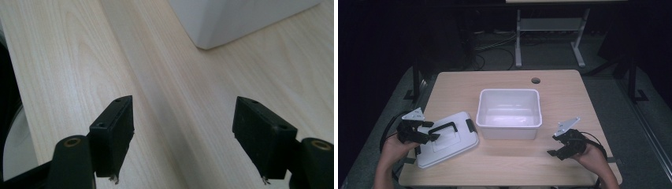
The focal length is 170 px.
I want to know how far point column 188, row 149 is from the camera. [millimeters] Tell me briefly.
Answer:
Point column 188, row 149 is at a depth of 145mm.
Is point column 64, row 143 at a shallower depth than the bin at column 236, row 19? (yes/no)
Answer:
Yes.
I need to know: is point column 293, row 147 over 100mm from the camera? (yes/no)
Answer:
No.
distance camera point column 130, row 121
[millimeters] Tell me briefly.
Answer:
Point column 130, row 121 is at a depth of 93mm.
depth from camera for point column 14, row 100
[millimeters] Tell me briefly.
Answer:
Along the camera's viewing axis, point column 14, row 100 is 226mm out.
